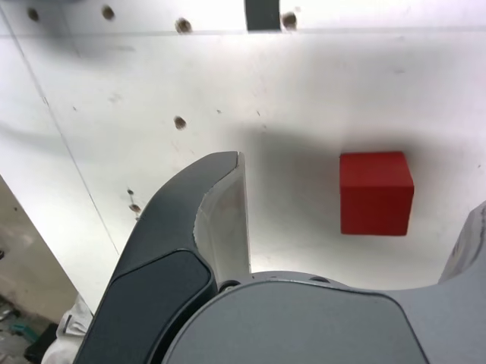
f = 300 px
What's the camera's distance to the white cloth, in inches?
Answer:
It's about 32 in away.
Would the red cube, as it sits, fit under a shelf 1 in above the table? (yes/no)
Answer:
No.
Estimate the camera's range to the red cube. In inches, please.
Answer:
Roughly 7 in from the viewpoint.
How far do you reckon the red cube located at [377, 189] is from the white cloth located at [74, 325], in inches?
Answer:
I'd say 37 in.
